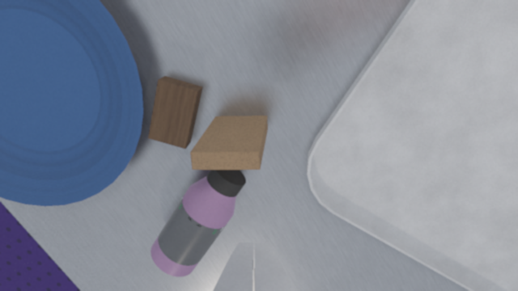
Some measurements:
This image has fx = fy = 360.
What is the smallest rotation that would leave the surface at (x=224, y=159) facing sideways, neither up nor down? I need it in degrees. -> 90
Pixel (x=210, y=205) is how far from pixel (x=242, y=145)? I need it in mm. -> 76
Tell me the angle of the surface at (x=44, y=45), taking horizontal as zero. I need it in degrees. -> 0
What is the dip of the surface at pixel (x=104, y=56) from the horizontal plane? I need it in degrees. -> 26
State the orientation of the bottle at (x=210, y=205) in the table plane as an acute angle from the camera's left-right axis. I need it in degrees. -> 58
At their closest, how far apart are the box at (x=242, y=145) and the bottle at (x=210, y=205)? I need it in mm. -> 22
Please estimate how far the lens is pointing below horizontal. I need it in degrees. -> 69
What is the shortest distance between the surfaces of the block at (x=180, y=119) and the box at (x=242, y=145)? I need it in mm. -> 15
